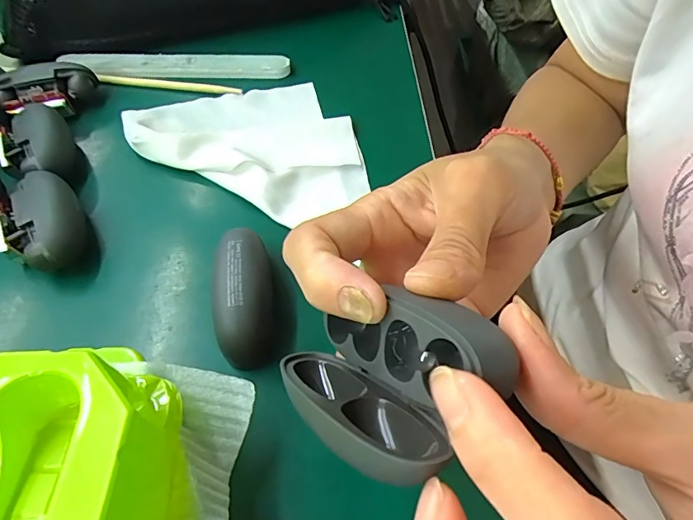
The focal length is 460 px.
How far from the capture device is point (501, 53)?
1225 millimetres

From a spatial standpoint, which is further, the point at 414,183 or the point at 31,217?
the point at 31,217

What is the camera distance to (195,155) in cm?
27.7

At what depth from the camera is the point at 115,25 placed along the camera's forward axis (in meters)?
0.336

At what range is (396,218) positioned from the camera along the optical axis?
17.5 centimetres

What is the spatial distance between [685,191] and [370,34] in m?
0.262

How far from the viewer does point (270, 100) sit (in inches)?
12.67

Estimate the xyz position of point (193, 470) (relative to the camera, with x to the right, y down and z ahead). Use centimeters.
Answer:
(-5.2, 7.1, 15.5)

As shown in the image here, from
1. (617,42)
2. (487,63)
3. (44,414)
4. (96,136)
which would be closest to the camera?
(44,414)

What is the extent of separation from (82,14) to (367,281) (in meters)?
0.333

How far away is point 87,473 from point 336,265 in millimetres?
87

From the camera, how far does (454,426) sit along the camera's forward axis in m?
0.101

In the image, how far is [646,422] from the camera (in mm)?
114

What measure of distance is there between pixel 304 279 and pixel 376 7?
1.112 feet

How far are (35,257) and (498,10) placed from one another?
1.203 m

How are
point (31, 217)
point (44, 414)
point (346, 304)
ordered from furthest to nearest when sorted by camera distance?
point (31, 217), point (44, 414), point (346, 304)

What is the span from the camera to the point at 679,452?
0.360ft

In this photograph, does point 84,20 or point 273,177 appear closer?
point 273,177

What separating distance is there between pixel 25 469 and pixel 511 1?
49.98 inches

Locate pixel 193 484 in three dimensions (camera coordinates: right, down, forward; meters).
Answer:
(-0.050, 0.074, 0.151)

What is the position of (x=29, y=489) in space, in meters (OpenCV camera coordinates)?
(-0.099, 0.071, 0.143)

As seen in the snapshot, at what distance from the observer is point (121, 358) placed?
173 mm

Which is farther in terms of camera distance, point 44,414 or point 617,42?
point 617,42
